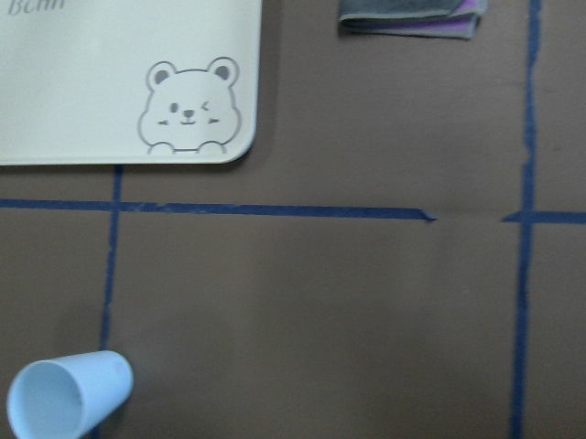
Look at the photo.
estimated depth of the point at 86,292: 17.5 inches.
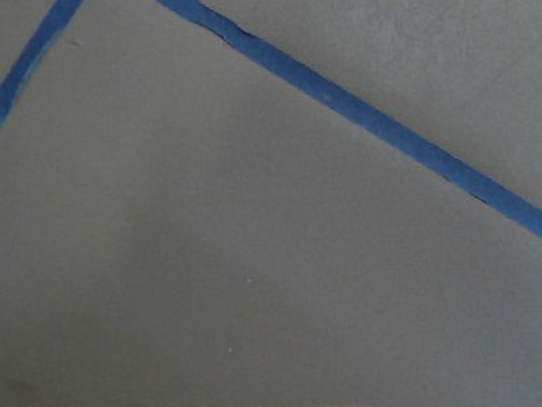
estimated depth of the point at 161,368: 10.7 inches.
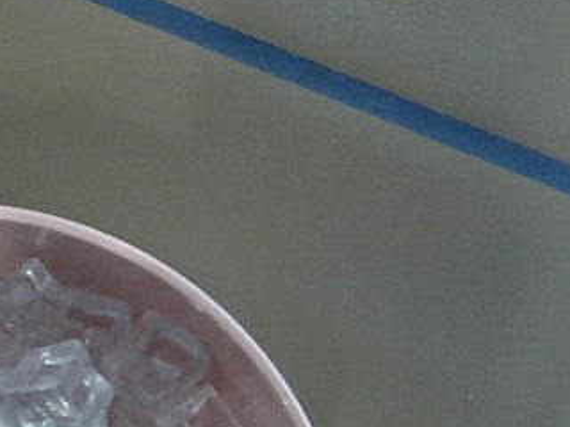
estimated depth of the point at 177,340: 9.7 inches.
